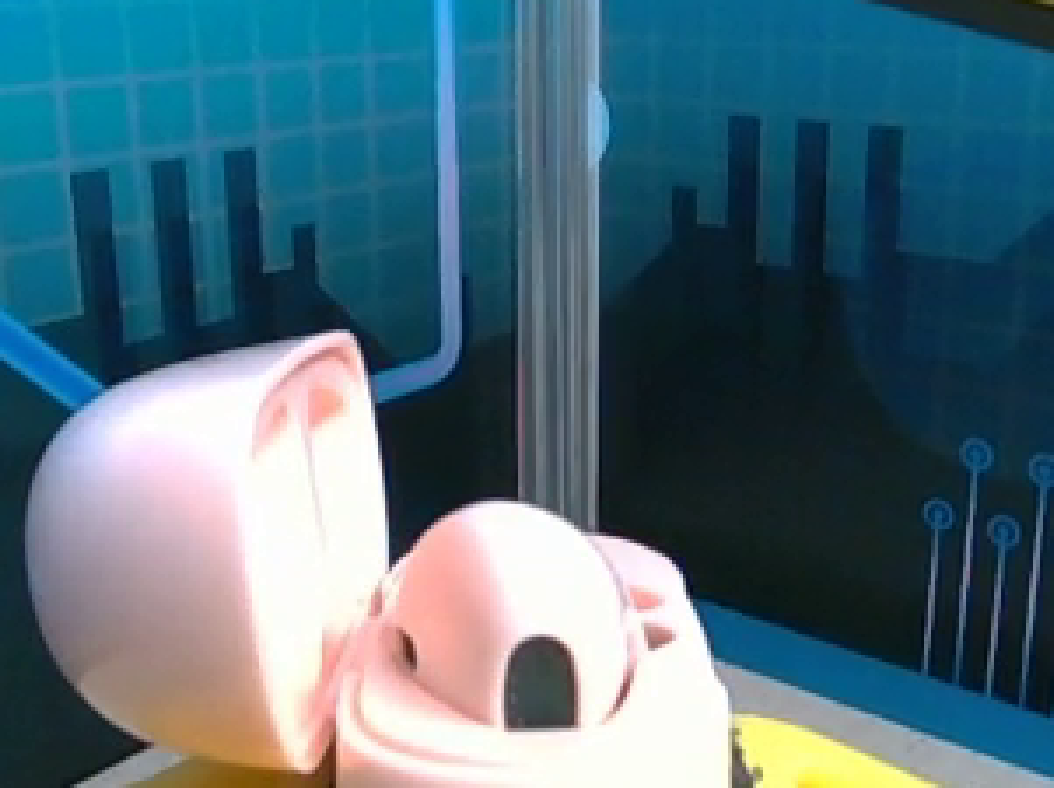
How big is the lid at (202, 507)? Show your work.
True size ≈ 2.2 cm
Edges: (182, 366), (239, 765)
Apparent size = √((239 − 182)² + (765 − 366)²) = 403 px
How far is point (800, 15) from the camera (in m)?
0.74
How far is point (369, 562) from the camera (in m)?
0.09
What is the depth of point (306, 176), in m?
0.72
